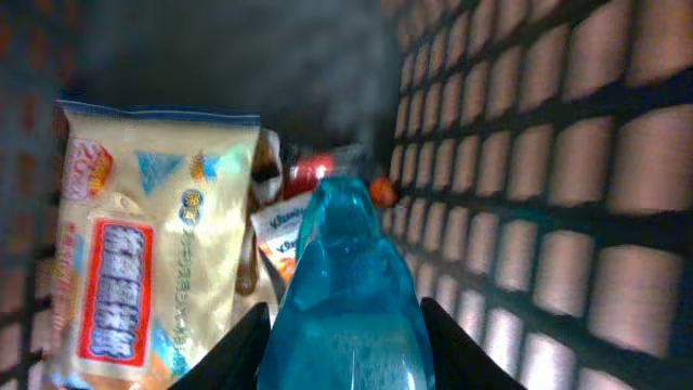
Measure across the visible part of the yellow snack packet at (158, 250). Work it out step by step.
Real span ≈ 10.9 cm
Endpoints: (58, 243), (238, 257)
Span in pixels = √((238 − 58)² + (257 − 243)²) = 181 px
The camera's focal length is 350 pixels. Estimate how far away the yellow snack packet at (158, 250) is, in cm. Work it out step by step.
Distance = focal length × real span / span in pixels = 350 × 10.9 / 181 = 21.1 cm
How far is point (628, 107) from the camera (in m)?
0.098
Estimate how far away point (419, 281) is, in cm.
21.1
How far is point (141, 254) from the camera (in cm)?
20.8
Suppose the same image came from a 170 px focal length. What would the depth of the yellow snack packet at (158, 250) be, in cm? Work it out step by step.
Distance = focal length × real span / span in pixels = 170 × 10.9 / 181 = 10.2 cm
